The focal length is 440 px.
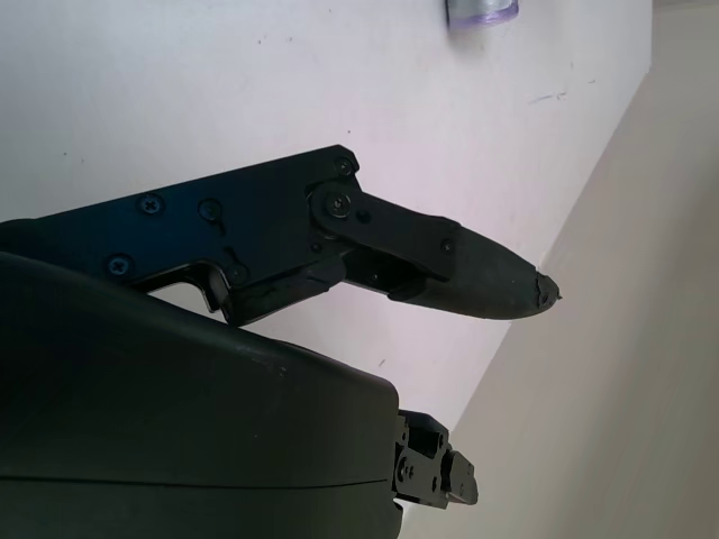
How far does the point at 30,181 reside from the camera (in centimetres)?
17.8

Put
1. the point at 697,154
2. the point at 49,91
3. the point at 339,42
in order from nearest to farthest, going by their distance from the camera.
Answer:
the point at 49,91
the point at 339,42
the point at 697,154

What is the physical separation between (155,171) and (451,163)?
252 millimetres

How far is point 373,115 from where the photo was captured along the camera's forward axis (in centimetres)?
30.7

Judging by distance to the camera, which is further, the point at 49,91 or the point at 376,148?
the point at 376,148

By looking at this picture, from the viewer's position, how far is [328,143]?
0.285 meters

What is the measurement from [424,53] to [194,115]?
18.8 cm

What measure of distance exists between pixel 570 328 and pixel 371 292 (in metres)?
0.364

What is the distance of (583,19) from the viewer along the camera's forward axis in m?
0.510

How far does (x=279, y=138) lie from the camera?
257 millimetres

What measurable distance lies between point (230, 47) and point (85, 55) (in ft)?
0.223

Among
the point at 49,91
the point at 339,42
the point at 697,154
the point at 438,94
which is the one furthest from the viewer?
the point at 697,154

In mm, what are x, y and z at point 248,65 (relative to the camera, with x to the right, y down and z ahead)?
(-64, -109, 233)

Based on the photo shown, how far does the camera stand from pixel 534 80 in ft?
1.507

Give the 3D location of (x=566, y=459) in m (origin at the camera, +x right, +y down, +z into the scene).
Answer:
(0.249, 0.238, 0.551)

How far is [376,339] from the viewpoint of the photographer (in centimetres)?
37.2

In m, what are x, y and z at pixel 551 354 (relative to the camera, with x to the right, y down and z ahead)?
(0.240, 0.111, 0.580)

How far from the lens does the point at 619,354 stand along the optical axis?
0.581 m

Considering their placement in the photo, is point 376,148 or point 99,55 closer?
point 99,55

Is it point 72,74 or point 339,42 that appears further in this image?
point 339,42

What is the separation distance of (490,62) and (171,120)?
0.298 meters

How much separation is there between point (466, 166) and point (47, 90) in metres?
0.320

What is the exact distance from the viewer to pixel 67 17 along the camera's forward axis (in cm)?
17.4
